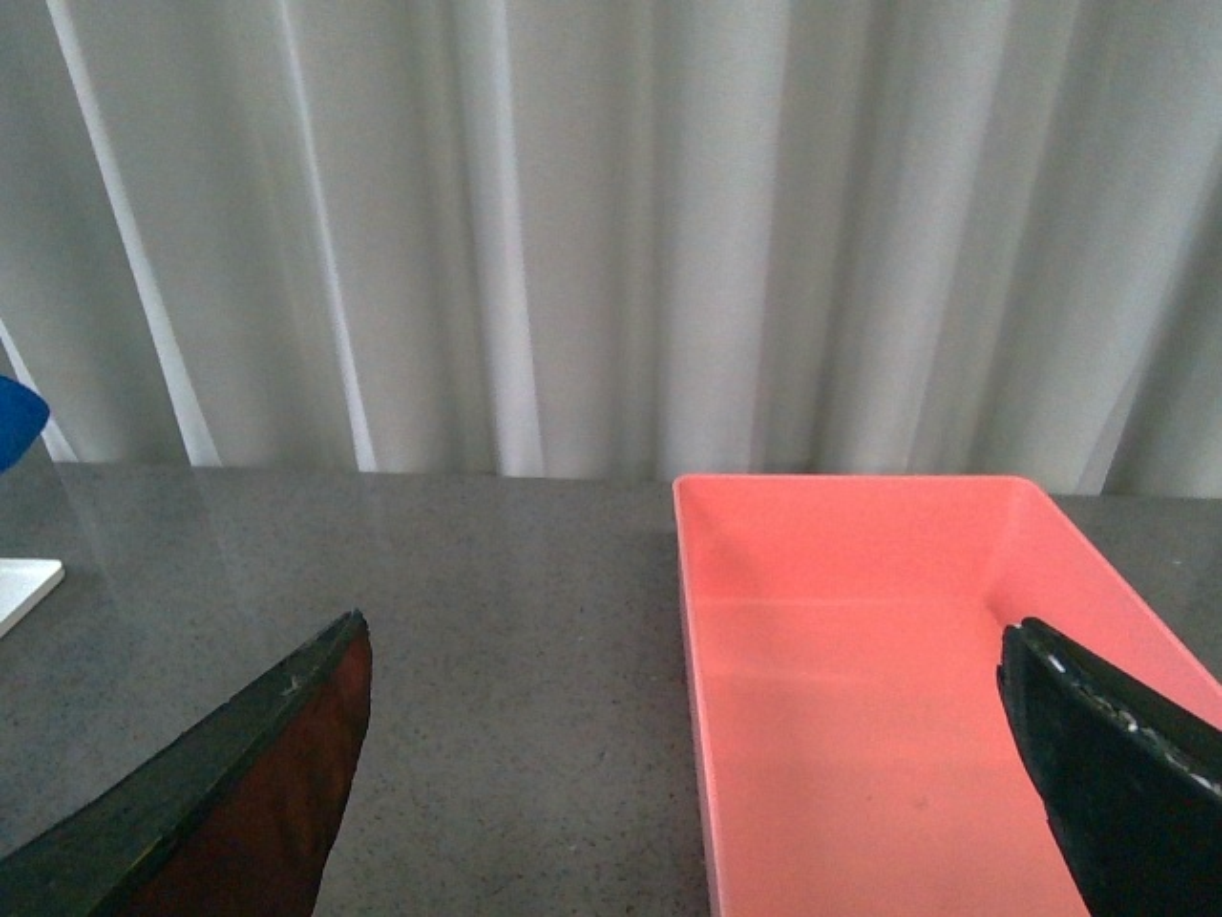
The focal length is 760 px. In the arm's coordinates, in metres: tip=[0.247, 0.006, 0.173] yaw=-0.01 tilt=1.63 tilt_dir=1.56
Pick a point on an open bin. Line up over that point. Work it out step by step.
Open bin: pixel (879, 726)
Where the gripper would land: below the picture
Error right in the picture ≈ 0.143 m
Error up in the picture ≈ 0.248 m
Picture right, in the arm's axes = (cos(yaw), sin(yaw)) = (cos(-0.01), sin(-0.01)) = (1.000, -0.010)
Picture up, in the arm's axes = (-sin(yaw), cos(yaw)) = (0.010, 1.000)
Move = error right · picture right + error up · picture up = 0.143 · (1.000, -0.010) + 0.248 · (0.010, 1.000) = (0.145, 0.247) m
Target = tip + move = (0.247, 0.006) + (0.145, 0.247) = (0.392, 0.253) m
Length of the move = √(0.145² + 0.247²) = 0.286 m
Lined up before moving (within 0.02 m)? 0.286 ≥ 0.02, so no
